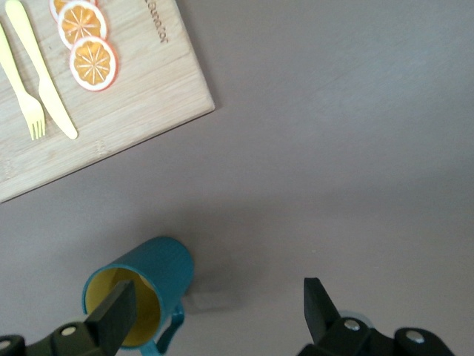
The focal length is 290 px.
Operator: Does the handle @ (x=22, y=29) appear on the left or right relative to the tool tip?
Robot: left
Operator: Camera view: the cup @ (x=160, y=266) left or right of the gripper?
Robot: left
Operator: How big a vertical shift, in the end effector's frame, aims the gripper at the handle @ (x=22, y=29), in cm?
Robot: 21.1 up
